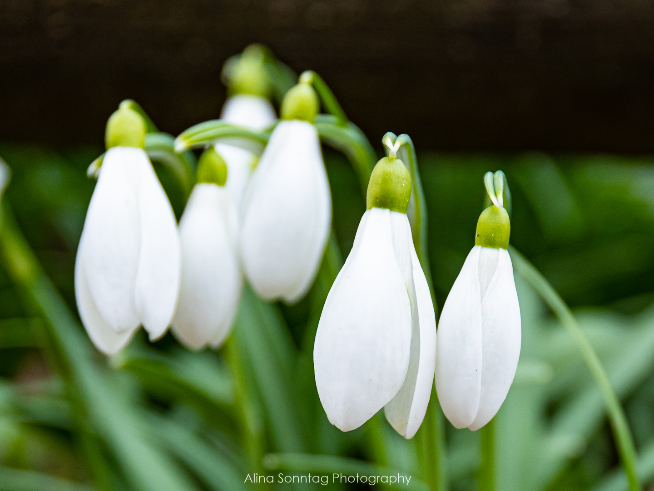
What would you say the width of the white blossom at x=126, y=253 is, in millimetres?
Just about 12 mm.
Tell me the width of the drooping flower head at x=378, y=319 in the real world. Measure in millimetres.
Approximately 11 mm.
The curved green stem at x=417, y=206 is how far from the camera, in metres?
It's roughly 0.098 m from the lens.
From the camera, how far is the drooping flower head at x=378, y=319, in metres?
0.083 m, roughly.
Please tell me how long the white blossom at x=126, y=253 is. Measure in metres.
around 0.023 m
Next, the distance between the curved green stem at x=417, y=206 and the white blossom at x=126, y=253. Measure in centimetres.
My estimate is 3.4 cm.
